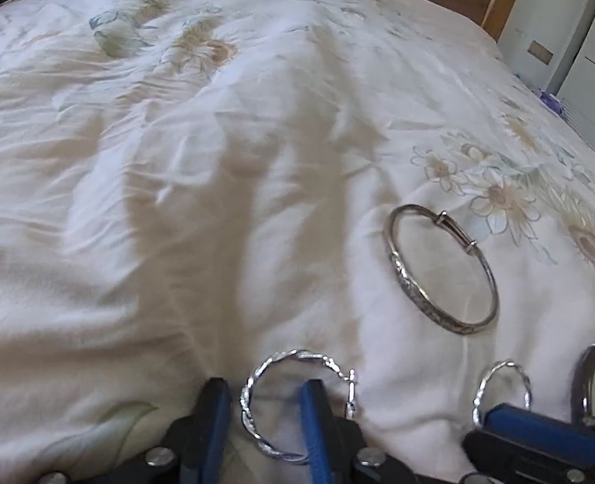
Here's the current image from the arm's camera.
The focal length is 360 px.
Give a pixel on a floral quilt, and its distance along the optical axis in cm.
Answer: x=96, y=253, 8 cm
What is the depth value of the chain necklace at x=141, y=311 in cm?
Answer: I don't see the chain necklace anywhere in the frame.
